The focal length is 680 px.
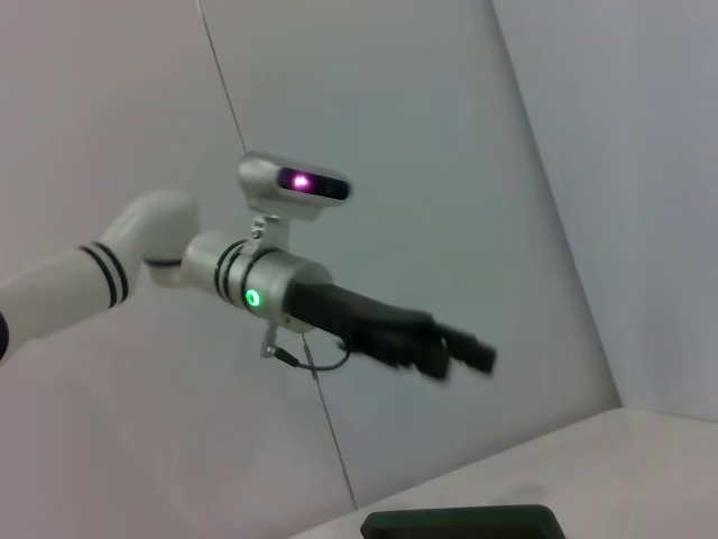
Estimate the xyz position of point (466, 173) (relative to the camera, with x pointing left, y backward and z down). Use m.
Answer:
(-0.132, -0.900, -0.129)

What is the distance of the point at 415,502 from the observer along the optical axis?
0.816 metres

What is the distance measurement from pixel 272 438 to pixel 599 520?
15.28 inches

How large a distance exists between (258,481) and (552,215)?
1.694 feet

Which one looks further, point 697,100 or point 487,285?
point 487,285

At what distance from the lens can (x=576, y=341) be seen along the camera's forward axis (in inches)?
36.85

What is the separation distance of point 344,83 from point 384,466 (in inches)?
19.28

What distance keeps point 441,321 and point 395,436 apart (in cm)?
16.0

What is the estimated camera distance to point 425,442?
88.7 cm

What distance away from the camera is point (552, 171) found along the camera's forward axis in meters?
0.884

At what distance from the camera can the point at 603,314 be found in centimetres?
88.1

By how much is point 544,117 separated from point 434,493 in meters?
0.485

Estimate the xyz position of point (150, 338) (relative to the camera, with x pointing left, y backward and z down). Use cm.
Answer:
(25.2, -79.8, 7.9)

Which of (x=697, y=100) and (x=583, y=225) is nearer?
(x=697, y=100)

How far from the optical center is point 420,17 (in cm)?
88.5

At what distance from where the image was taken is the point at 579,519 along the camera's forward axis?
648 mm

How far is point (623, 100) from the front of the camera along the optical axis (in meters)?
0.730

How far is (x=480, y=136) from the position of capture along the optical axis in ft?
2.965

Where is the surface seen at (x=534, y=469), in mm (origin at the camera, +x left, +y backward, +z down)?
(-197, -800, 233)

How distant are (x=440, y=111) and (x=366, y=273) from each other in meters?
0.234
